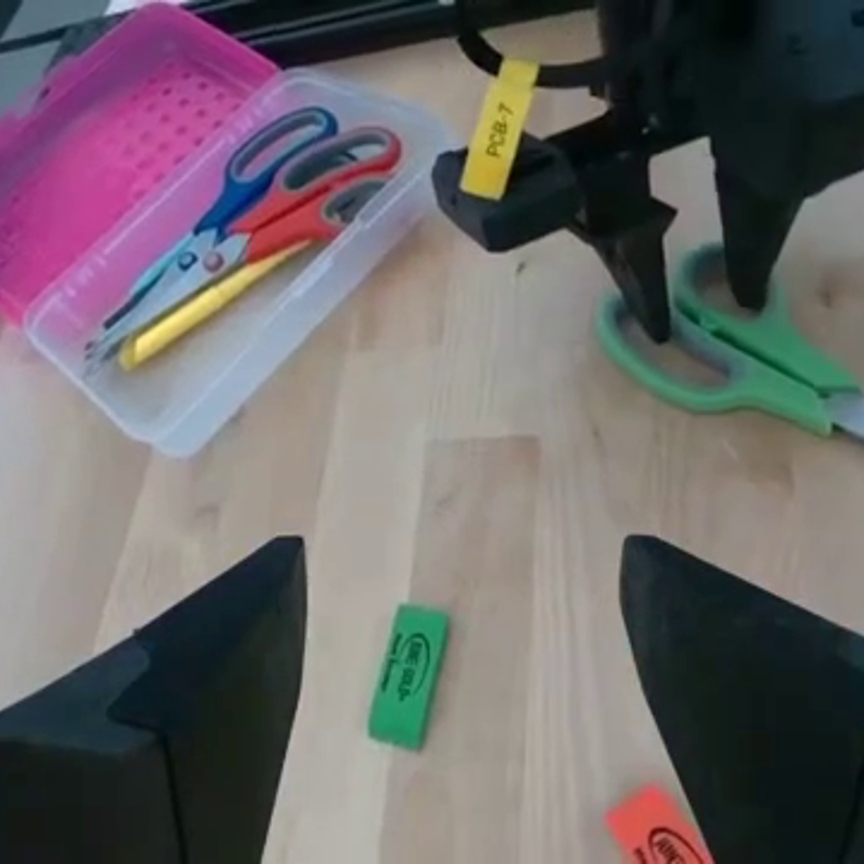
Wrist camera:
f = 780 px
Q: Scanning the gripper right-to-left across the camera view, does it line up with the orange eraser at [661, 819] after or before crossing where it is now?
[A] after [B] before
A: B
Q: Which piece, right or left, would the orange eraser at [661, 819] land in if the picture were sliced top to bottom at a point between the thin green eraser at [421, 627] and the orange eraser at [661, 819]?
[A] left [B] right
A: B
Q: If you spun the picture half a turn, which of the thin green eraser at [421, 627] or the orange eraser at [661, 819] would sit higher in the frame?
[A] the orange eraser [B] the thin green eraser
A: A
